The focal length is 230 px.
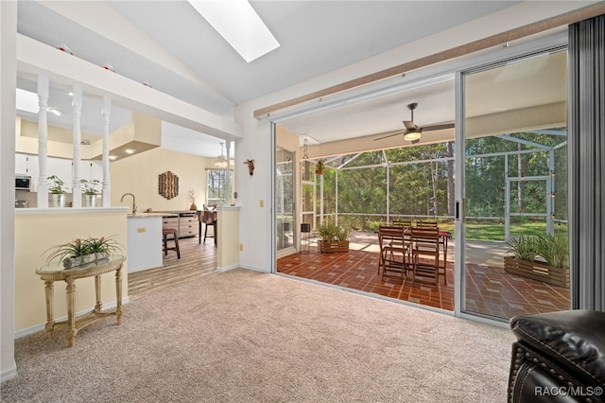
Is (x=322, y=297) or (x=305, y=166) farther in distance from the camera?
(x=305, y=166)

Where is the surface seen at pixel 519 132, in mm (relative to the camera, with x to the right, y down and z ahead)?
(1987, -628, 2094)

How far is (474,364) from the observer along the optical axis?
5.17 feet

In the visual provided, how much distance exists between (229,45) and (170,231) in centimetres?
364

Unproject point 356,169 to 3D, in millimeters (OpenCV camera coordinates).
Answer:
(1932, -1125, 8125)

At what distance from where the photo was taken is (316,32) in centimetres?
257

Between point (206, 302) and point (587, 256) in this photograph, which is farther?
point (206, 302)

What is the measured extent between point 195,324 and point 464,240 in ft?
9.00

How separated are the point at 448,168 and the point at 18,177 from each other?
9866 mm

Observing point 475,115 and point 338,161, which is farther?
point 338,161

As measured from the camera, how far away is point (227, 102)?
4.01 m

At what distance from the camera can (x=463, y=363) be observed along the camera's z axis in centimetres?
159

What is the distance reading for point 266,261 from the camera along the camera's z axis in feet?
12.2

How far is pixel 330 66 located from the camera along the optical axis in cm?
294

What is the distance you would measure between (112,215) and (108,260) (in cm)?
74

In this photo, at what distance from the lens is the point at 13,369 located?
1.47 metres

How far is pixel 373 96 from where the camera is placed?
2773 millimetres

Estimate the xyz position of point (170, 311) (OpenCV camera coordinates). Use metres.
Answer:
(-1.35, 1.13, 2.34)

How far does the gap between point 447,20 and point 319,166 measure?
13.7 ft

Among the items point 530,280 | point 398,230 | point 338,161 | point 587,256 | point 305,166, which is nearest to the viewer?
point 587,256

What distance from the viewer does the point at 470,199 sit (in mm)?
2299

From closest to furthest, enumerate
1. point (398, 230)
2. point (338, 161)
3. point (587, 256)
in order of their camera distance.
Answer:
point (587, 256), point (398, 230), point (338, 161)

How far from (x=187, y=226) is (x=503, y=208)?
7780 millimetres
